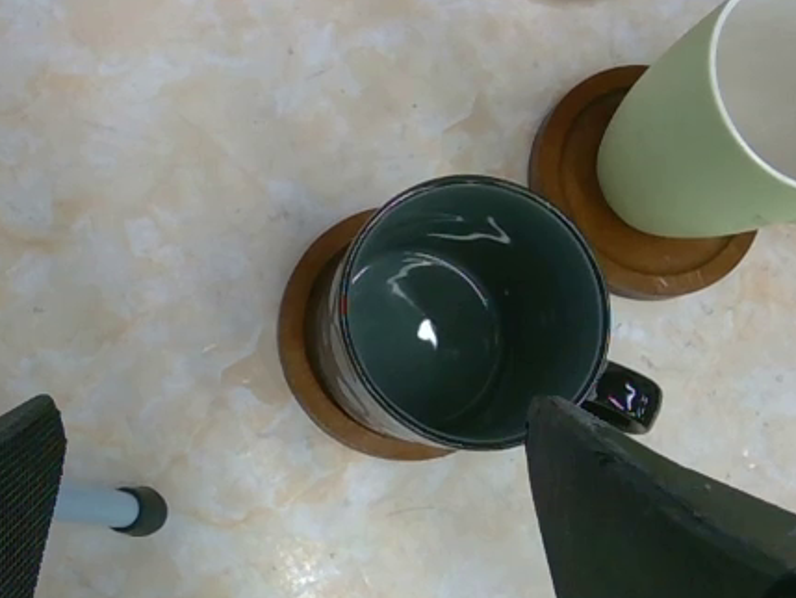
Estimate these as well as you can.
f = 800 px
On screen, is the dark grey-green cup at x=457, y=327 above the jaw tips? Yes
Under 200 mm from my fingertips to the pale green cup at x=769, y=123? No
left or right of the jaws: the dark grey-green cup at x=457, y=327 Right
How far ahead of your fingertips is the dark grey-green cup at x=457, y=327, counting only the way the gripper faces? 13.7 cm
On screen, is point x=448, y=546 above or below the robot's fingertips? Below
